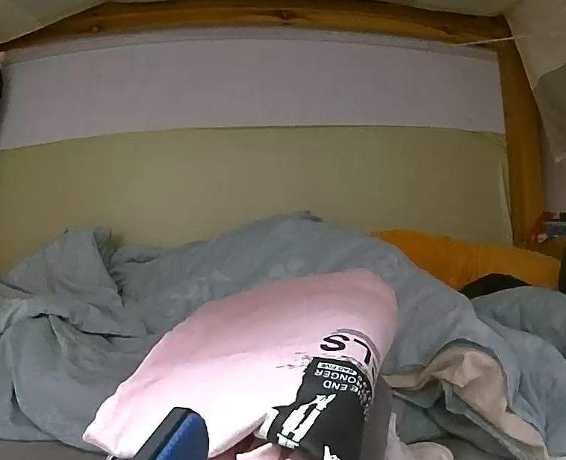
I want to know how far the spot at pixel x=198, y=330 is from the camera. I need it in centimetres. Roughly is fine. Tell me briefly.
That's 28 cm.
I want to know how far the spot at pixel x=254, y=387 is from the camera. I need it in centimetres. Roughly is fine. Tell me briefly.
That's 19 cm.
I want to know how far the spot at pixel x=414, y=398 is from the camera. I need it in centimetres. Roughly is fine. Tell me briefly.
That's 44 cm.
